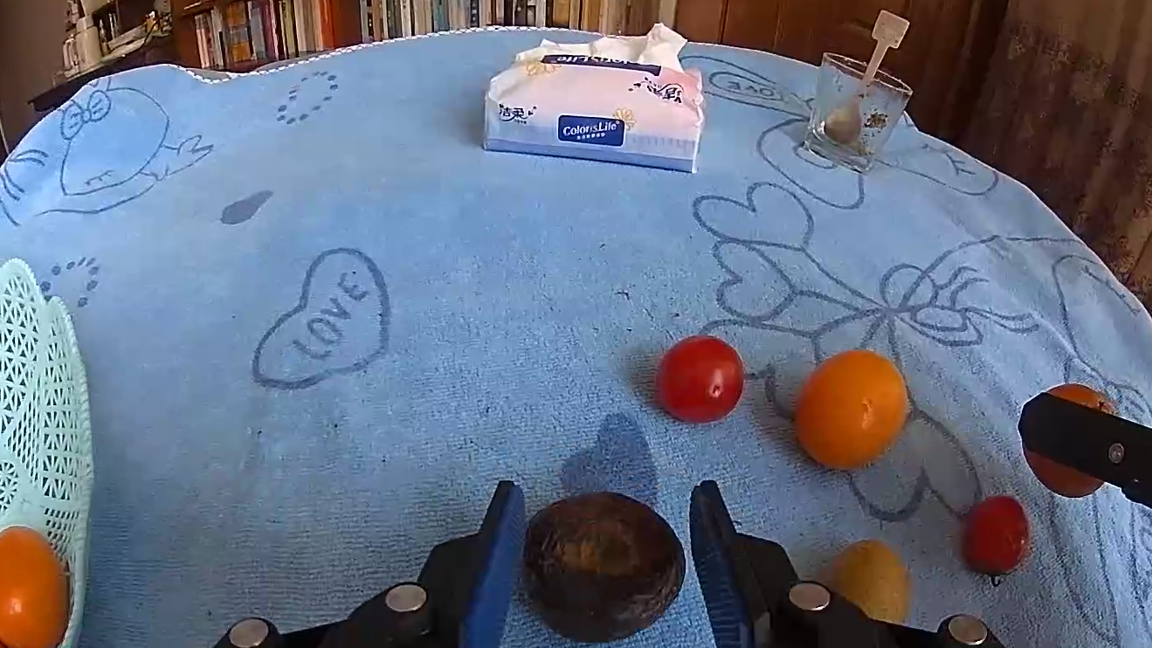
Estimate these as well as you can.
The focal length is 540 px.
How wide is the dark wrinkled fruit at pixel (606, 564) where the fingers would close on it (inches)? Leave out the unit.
1.4
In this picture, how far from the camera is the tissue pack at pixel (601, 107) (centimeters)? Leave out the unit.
27.7
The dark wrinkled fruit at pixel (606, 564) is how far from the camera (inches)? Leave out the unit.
4.3
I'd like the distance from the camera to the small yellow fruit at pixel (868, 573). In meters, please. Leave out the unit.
0.123
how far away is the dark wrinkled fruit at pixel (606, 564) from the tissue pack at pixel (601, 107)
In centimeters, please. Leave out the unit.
24.9
